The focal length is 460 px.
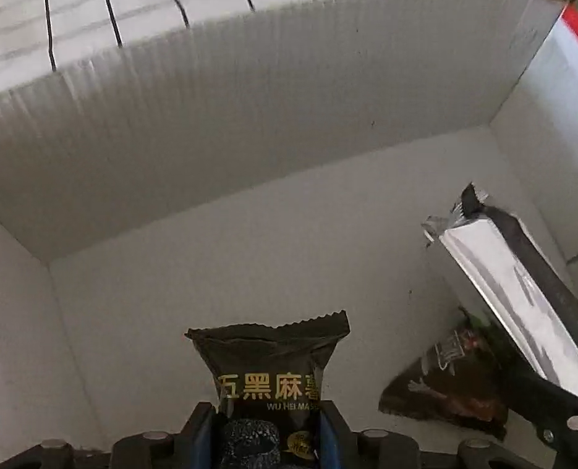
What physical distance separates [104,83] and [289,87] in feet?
0.240

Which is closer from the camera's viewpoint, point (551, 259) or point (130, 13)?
point (551, 259)

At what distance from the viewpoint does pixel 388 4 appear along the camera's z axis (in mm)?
159

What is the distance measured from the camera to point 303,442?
123 mm

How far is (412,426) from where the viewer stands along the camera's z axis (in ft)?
0.640

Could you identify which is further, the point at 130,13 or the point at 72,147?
the point at 130,13

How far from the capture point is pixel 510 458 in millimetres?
81

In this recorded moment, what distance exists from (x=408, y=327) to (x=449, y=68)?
0.127 m

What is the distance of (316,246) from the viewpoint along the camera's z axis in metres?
0.227

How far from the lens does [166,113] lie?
16.4 cm

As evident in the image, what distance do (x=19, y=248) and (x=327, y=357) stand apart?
0.141m

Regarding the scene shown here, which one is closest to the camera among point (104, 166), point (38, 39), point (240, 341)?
point (240, 341)

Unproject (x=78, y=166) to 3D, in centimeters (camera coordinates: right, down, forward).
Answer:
(-8.0, -2.8, 16.4)

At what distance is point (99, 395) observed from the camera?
189 millimetres

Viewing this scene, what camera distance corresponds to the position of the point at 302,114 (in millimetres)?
199

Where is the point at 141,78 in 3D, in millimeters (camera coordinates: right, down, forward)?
(-48, -54, 145)

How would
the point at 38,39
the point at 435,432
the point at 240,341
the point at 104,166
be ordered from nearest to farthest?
the point at 240,341 → the point at 104,166 → the point at 435,432 → the point at 38,39

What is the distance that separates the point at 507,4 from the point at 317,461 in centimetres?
20.0

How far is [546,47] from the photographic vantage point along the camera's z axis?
7.88 inches

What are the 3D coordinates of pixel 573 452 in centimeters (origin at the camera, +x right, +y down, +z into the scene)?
(8.4, 5.9, 10.5)

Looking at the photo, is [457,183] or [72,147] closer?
[72,147]

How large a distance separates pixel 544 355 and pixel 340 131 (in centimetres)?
13.7

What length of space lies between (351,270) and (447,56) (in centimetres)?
11.4
